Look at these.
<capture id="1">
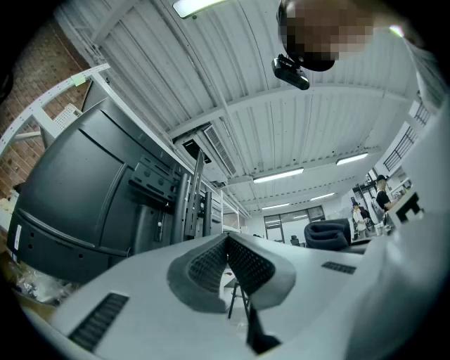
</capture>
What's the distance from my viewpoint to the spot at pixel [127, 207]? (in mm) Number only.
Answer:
303
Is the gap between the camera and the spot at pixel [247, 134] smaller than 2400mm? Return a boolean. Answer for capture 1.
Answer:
True
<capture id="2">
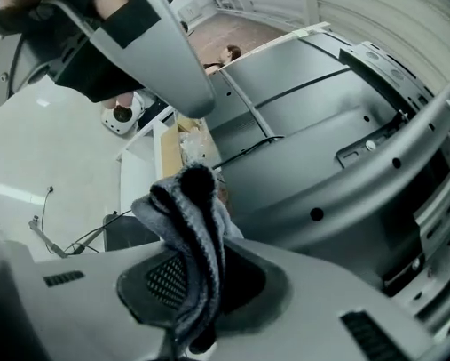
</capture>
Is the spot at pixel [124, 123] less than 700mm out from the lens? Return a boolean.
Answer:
False
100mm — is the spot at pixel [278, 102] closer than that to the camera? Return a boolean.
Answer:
False
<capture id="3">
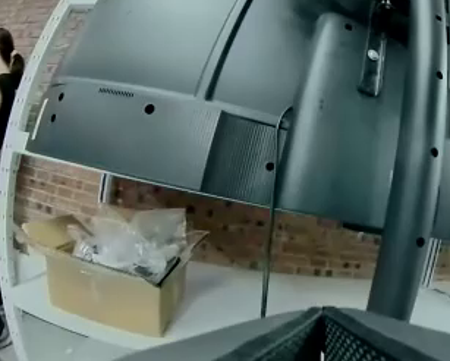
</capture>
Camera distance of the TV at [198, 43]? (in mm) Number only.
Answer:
309
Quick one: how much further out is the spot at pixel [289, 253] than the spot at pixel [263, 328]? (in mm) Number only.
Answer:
1008
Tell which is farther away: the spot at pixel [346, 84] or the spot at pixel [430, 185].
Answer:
spot at pixel [346, 84]
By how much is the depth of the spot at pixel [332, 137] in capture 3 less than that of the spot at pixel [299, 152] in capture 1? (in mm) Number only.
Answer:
1825
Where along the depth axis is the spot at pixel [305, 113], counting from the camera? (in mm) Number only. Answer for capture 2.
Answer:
240
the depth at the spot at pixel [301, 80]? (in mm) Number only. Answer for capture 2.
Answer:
265
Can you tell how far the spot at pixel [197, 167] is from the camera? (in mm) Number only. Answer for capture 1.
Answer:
652
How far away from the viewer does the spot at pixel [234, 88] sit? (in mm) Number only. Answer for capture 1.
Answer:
1170
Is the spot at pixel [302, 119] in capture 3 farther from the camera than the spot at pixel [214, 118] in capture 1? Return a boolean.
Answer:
False
